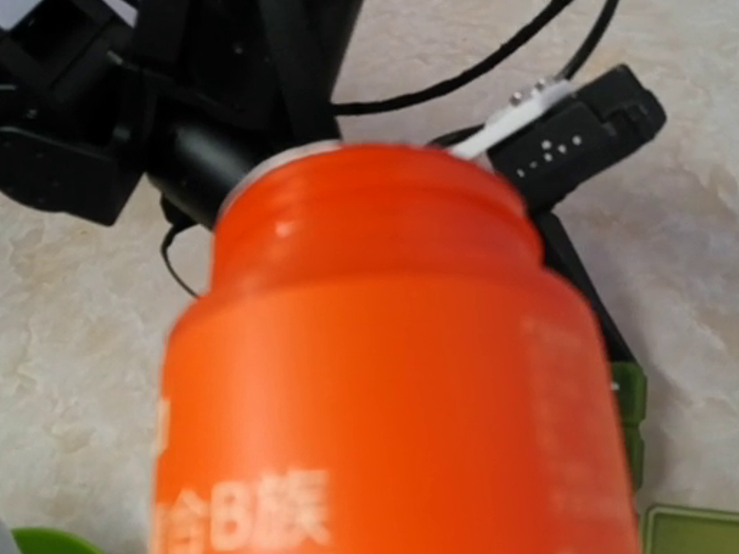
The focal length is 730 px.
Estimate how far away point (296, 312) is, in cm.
6.1
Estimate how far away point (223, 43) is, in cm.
22.3
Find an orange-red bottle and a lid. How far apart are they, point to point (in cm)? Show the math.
Orange-red bottle: at (389, 425), depth ≈ 5.6 cm
Lid: at (709, 550), depth ≈ 22.5 cm
Gap across the image ≈ 13.4 cm
Depth gap = 22.5 − 5.6 = 16.9 cm
Distance = √(gap across the image² + depth gap²) = √(13.4² + 16.9²) = 21.6 cm
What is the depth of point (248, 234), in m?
0.076
